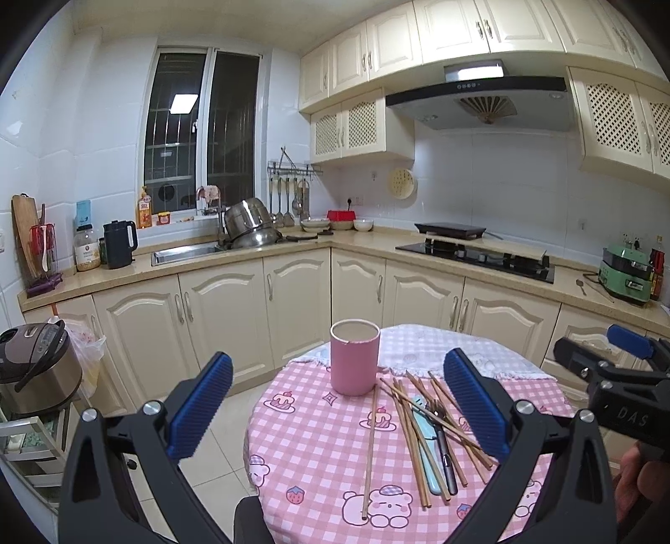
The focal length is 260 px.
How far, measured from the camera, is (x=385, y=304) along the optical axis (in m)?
1.269

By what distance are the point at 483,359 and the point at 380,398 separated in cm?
25.1

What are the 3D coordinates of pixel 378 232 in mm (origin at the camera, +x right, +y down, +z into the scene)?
(294, -342, 1833)

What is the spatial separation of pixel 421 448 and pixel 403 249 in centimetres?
102.0

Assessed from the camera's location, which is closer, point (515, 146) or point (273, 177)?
point (515, 146)

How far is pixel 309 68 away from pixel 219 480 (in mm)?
2593

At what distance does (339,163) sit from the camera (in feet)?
6.162

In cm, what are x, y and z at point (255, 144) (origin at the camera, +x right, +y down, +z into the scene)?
(-60.6, -100.5, 165.0)

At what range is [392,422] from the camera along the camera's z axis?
34.2 cm

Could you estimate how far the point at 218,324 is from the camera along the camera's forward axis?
1133 mm

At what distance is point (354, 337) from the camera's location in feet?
1.447

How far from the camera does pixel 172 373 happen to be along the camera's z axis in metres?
1.008

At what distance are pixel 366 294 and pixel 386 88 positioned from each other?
1252 millimetres

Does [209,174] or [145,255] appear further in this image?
[209,174]

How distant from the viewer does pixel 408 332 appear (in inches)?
23.91

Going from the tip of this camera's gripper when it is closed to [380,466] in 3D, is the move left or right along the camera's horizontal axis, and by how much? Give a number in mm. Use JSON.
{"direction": "right", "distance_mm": 54}

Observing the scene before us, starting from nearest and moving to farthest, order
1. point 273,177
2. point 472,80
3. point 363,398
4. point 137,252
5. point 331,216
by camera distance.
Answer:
point 363,398
point 472,80
point 137,252
point 273,177
point 331,216

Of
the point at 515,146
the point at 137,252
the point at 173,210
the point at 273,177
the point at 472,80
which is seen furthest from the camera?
the point at 273,177

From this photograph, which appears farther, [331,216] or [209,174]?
[331,216]

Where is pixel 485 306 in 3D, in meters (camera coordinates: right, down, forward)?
(0.565, 0.101, 0.865)

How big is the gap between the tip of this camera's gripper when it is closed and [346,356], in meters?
0.266

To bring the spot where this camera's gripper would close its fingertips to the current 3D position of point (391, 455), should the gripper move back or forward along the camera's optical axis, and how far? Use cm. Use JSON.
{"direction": "forward", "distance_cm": 15.0}

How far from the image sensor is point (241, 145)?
1.595 m

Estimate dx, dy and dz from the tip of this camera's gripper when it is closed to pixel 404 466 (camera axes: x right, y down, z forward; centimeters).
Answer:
(8.6, 20.5, 12.9)

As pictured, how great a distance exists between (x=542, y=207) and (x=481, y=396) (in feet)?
4.782

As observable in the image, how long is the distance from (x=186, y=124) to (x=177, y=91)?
0.291 meters

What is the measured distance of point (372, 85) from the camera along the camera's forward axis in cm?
121.9
